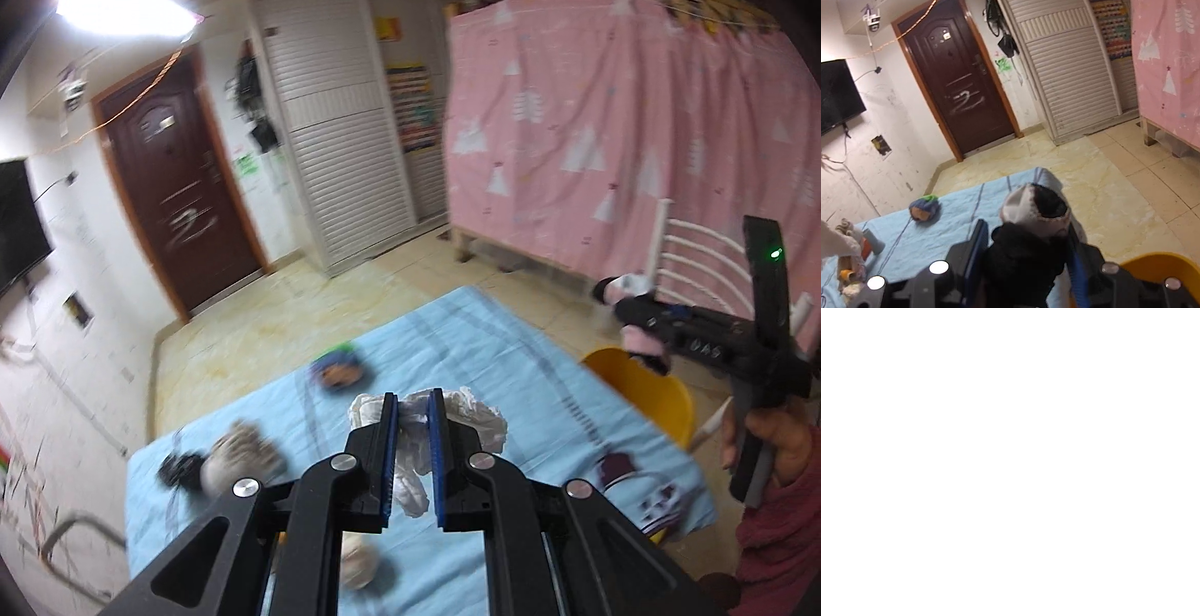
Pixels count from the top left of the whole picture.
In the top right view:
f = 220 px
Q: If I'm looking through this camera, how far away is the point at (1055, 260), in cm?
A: Its depth is about 9.0 cm.
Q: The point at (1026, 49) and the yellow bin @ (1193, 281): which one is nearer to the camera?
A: It's the yellow bin @ (1193, 281).
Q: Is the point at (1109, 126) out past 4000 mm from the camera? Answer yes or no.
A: no
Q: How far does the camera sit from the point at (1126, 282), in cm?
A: 6.0 cm from the camera.
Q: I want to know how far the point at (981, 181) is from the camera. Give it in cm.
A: It's roughly 208.5 cm from the lens.
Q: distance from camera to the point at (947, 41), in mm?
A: I'd say 2252 mm.
